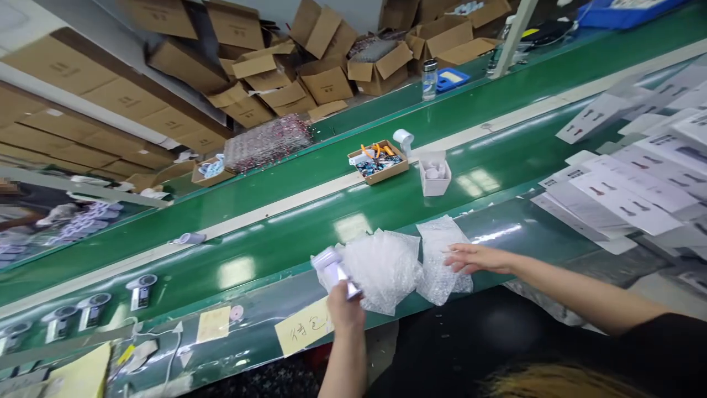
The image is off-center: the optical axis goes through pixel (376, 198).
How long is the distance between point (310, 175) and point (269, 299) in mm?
712

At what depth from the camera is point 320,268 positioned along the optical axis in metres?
0.42

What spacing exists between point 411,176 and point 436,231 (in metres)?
0.32

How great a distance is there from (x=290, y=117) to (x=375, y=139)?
1.598ft

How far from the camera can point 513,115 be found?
2.408 feet

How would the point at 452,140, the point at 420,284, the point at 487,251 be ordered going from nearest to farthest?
the point at 487,251 → the point at 420,284 → the point at 452,140

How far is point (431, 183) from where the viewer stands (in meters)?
0.52

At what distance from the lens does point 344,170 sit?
95.1 cm

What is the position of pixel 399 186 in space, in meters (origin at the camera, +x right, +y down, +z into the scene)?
(0.097, -0.070, 0.747)

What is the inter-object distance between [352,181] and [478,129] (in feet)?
2.04

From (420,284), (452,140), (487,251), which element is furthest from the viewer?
(452,140)

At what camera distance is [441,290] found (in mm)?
453

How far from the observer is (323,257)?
41.7cm

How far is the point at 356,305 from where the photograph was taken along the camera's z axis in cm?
35.3

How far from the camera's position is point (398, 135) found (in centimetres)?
62.7

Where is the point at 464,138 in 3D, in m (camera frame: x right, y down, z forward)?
(0.377, -0.344, 0.742)

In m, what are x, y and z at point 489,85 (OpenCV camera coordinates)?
(0.637, -0.851, 0.984)

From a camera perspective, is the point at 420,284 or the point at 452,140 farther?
the point at 452,140

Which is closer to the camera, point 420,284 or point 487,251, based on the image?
point 487,251

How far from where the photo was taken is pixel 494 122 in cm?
74.7

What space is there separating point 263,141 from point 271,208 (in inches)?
19.75

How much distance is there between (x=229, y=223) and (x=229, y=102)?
2.47 meters
